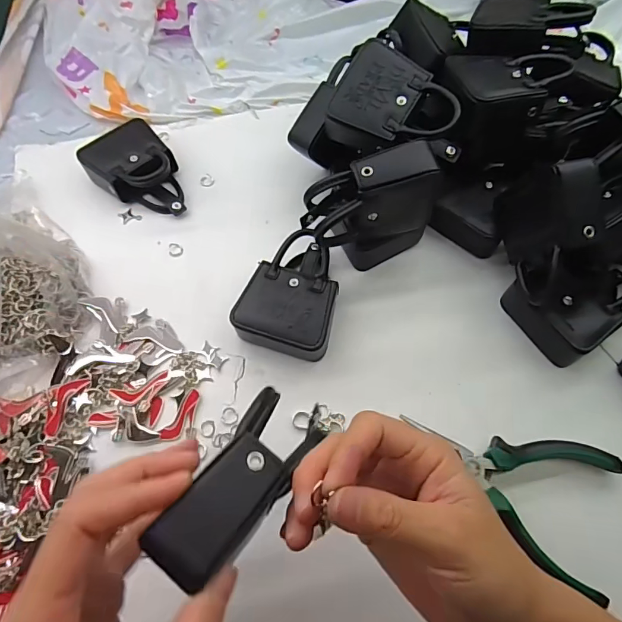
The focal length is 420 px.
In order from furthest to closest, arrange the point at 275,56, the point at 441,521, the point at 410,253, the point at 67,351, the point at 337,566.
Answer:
1. the point at 275,56
2. the point at 410,253
3. the point at 67,351
4. the point at 337,566
5. the point at 441,521

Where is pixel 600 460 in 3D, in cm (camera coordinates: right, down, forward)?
(20.4, 10.5, 29.7)

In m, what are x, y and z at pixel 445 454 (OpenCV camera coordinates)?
(0.065, 0.069, 0.205)

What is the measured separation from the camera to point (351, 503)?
0.566 feet

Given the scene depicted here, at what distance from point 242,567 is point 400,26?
473 millimetres

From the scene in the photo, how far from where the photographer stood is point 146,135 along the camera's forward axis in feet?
1.39

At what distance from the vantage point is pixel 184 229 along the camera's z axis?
413 millimetres

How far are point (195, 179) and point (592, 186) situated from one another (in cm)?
35.2

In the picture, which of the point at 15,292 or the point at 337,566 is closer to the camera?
the point at 337,566

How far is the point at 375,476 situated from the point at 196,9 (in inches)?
22.87

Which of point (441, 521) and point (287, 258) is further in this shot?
point (287, 258)

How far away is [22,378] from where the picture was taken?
13.27 inches

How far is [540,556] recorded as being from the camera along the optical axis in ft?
0.88

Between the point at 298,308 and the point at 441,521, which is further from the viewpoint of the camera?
the point at 298,308

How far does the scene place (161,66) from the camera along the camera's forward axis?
49.5 centimetres

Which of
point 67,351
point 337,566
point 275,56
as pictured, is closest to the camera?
point 337,566

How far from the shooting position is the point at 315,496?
17.7 centimetres

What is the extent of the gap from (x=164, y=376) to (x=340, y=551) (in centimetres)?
18.4

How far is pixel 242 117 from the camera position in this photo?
0.48 m

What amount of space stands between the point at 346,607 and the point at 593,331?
26.6 centimetres

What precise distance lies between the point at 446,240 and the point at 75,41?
489 millimetres

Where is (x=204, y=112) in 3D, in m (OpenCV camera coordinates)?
(-0.122, -0.226, 0.479)

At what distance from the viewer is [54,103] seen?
0.49 m
